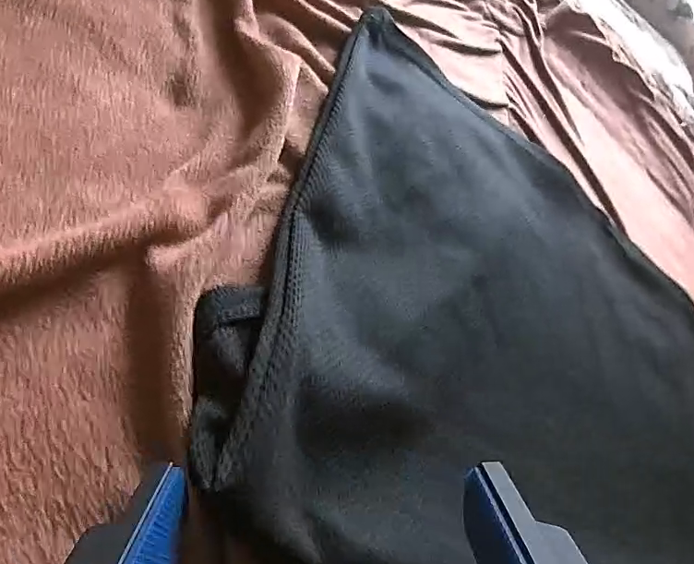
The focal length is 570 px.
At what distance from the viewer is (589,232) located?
356mm

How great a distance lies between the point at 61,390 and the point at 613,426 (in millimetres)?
250

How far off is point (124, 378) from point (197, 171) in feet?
0.24

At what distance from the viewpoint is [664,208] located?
22.68 inches

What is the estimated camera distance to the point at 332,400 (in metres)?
0.16

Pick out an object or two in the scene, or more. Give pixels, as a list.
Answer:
- black mesh garment [482, 309]

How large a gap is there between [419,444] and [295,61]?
0.16 m

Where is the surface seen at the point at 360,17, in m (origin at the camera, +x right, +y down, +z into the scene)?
(0.009, -0.151, 0.298)

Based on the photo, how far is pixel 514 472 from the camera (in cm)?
19.7

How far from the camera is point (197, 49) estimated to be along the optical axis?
21.1cm

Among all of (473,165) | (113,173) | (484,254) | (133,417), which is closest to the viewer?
(133,417)

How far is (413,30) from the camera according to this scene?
0.37 m

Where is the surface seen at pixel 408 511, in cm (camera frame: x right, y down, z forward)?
(1.8, 6.7, 15.6)

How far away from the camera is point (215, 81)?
0.21 m

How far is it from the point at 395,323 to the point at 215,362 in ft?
0.25

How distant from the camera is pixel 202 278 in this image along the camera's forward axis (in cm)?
15.1

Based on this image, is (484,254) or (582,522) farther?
(484,254)

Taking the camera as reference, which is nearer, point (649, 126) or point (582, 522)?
point (582, 522)
